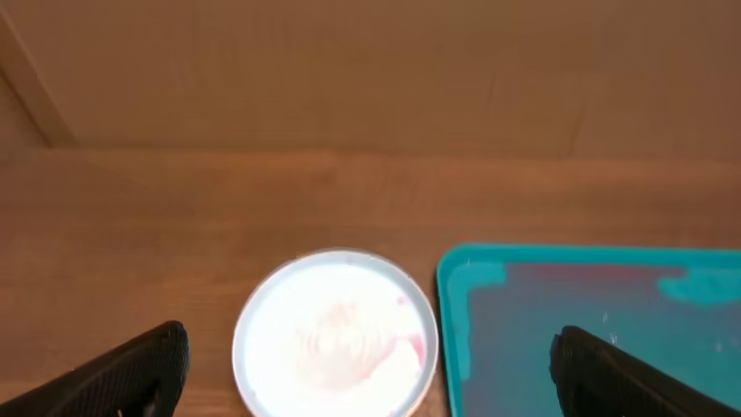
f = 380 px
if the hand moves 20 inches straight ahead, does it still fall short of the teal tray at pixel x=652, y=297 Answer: No.
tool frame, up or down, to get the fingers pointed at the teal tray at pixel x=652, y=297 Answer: Down.
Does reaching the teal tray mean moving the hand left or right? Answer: Right.
